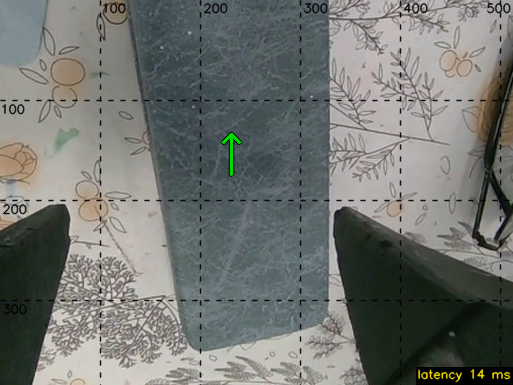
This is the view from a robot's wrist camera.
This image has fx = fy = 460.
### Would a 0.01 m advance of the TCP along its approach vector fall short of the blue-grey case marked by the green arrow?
yes

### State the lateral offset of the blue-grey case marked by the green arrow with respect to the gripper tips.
0.011 m right

